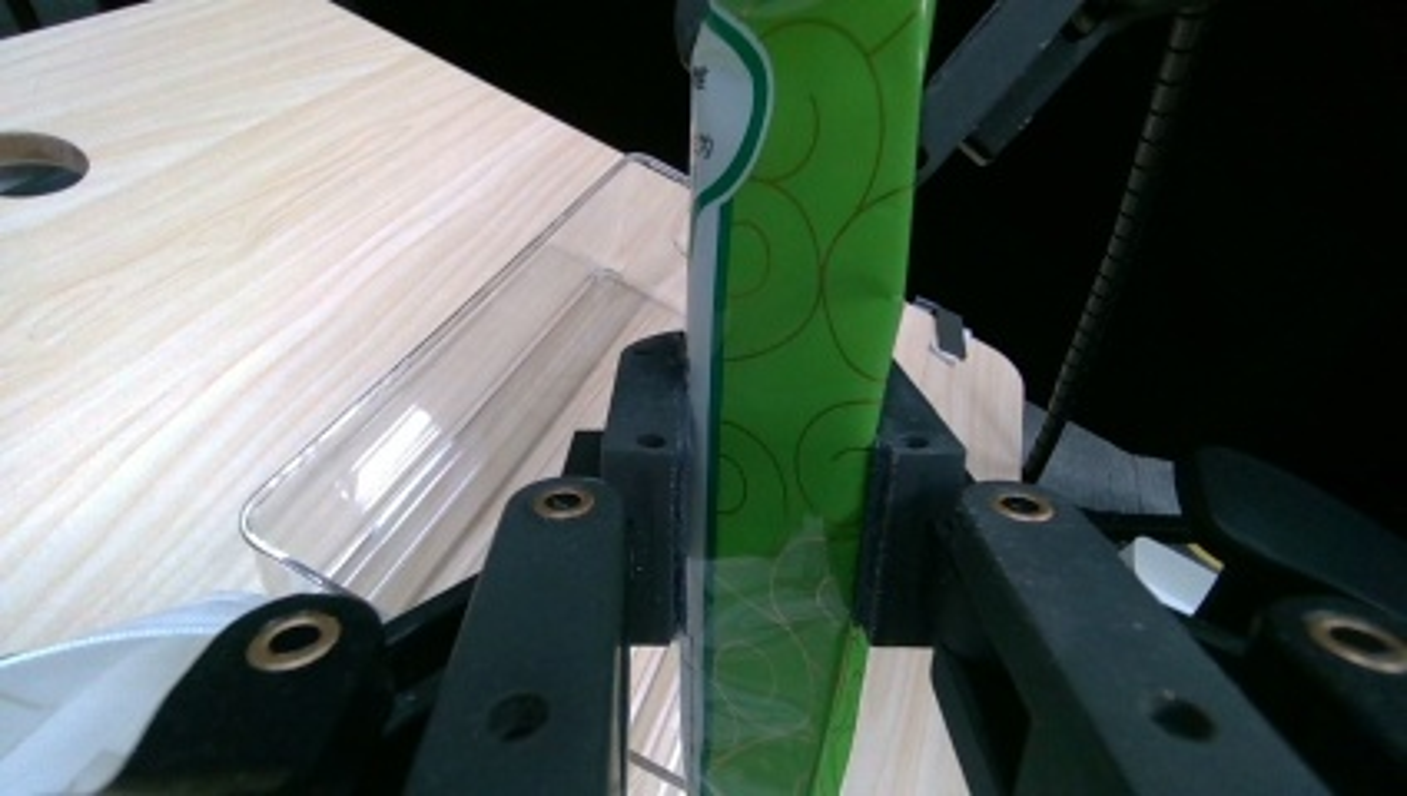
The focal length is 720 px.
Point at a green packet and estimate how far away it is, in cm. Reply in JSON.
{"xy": [808, 64], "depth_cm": 6.9}
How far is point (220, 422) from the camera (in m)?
0.282
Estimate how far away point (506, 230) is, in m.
0.410
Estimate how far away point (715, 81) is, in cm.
7.0
